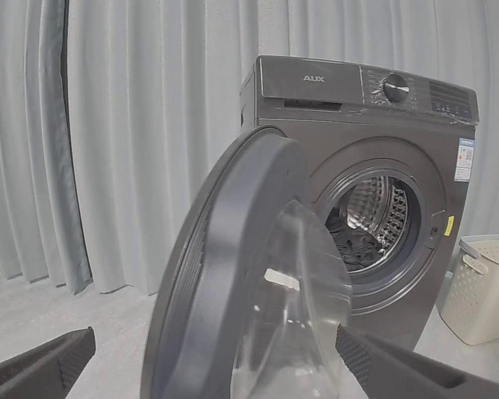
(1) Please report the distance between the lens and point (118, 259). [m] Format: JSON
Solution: {"estimate_m": 1.009}
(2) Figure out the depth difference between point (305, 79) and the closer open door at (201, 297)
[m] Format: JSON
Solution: {"estimate_m": 0.310}
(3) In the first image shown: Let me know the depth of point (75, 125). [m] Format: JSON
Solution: {"estimate_m": 0.776}
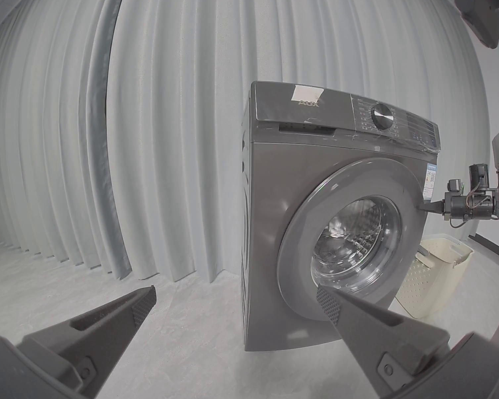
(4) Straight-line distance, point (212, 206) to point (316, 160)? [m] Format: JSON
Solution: {"estimate_m": 0.593}
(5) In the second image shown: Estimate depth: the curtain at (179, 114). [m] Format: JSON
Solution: {"estimate_m": 0.698}
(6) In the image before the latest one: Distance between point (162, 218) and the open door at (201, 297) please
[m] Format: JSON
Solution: {"estimate_m": 0.892}
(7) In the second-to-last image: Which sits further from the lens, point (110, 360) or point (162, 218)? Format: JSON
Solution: {"estimate": "point (162, 218)"}
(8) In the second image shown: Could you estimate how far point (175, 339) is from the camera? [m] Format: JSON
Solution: {"estimate_m": 0.533}
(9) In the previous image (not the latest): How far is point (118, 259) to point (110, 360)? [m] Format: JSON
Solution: {"estimate_m": 0.448}
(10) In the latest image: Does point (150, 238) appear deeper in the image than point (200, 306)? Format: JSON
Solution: {"estimate": true}
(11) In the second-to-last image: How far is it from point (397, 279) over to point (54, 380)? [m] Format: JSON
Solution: {"estimate_m": 0.769}
